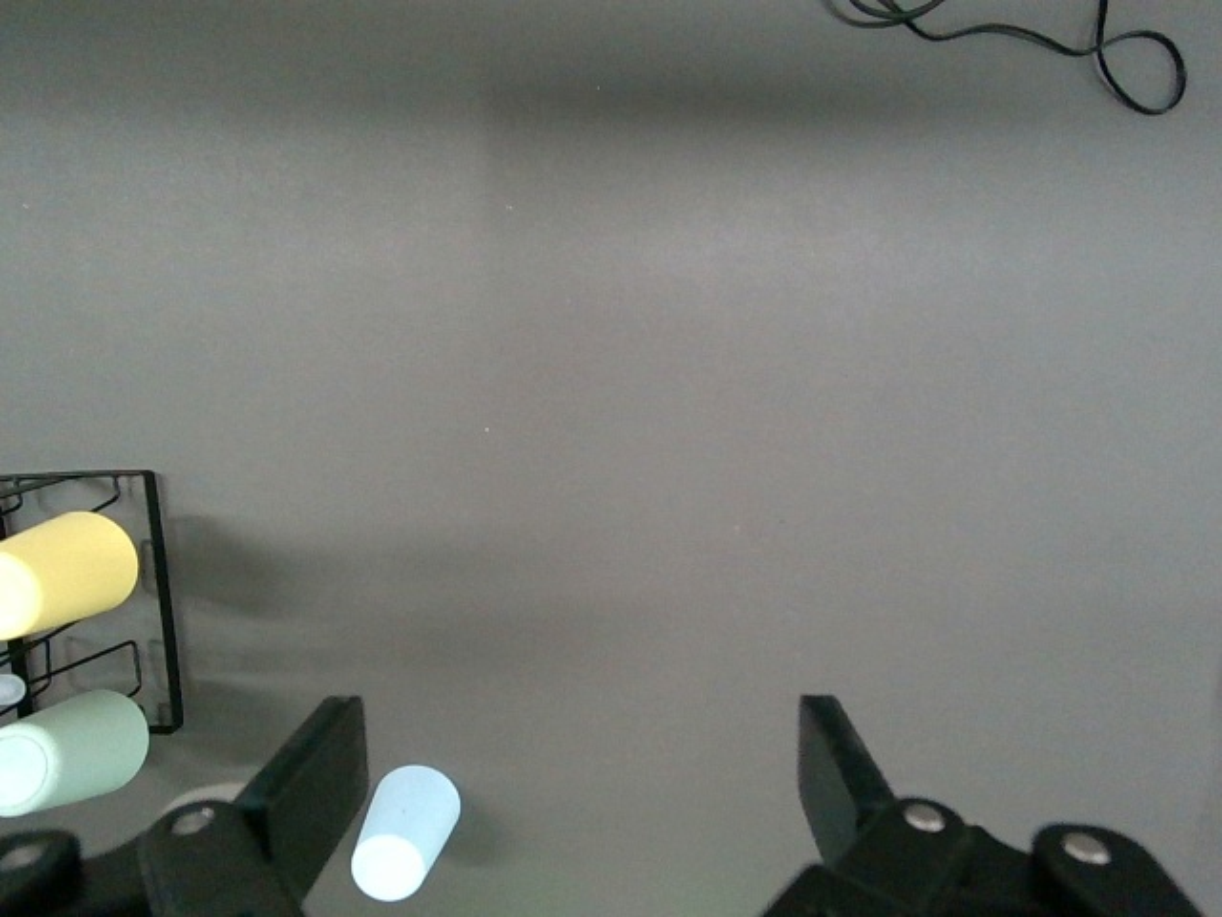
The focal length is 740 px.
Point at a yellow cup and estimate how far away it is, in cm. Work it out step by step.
Position in the image: (69, 568)
Opposite edges: (45, 521), (76, 620)
Size in the image = √((76 − 45)² + (620 − 521)²) = 104 px
True size ≈ 7.2 cm
Depth = focal length × true size / size in the image = 740 × 7.2 / 104 = 51.2 cm
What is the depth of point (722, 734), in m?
0.636
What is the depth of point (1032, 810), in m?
0.647
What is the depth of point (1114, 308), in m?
0.571
